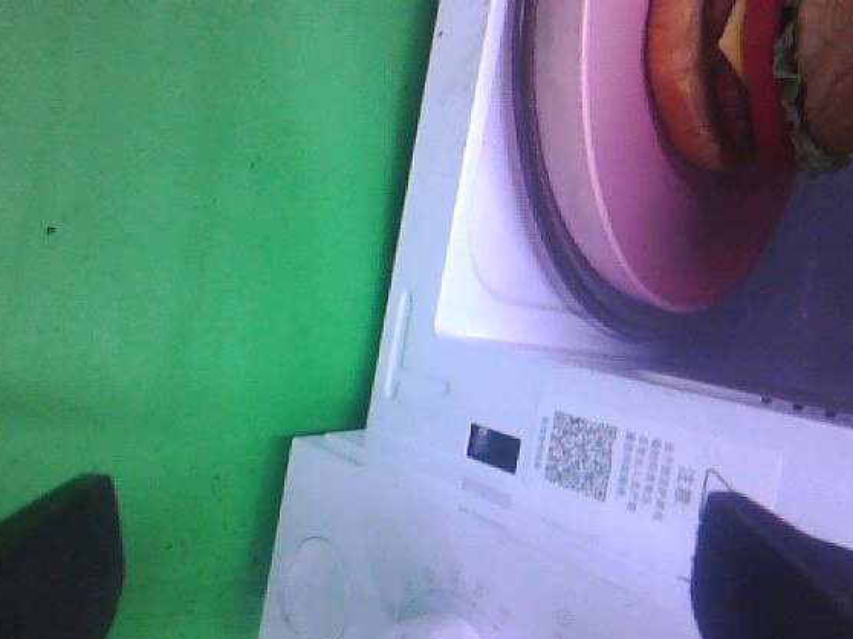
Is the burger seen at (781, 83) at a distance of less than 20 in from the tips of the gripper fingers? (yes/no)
yes
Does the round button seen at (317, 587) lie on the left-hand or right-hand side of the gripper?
left
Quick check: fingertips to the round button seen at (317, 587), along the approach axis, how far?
11.8 cm
